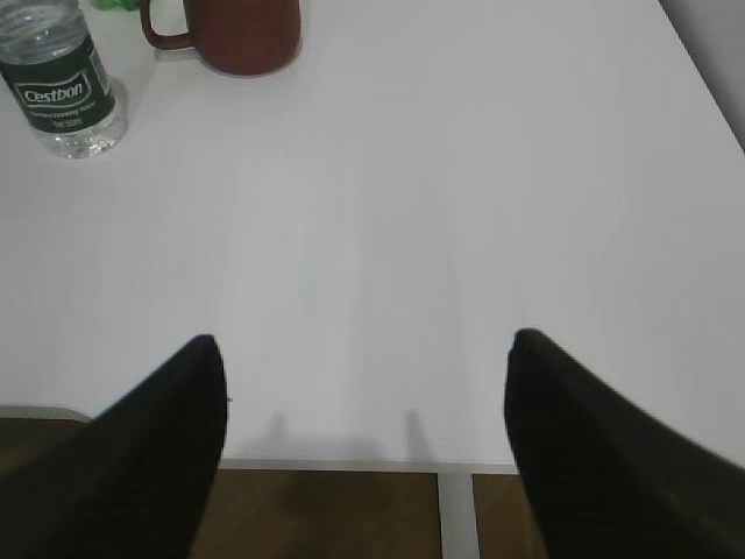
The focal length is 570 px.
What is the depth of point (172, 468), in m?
0.09
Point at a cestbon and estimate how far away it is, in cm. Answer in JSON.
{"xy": [64, 87], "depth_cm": 33.3}
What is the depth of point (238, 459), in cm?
27.3
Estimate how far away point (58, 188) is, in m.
0.37
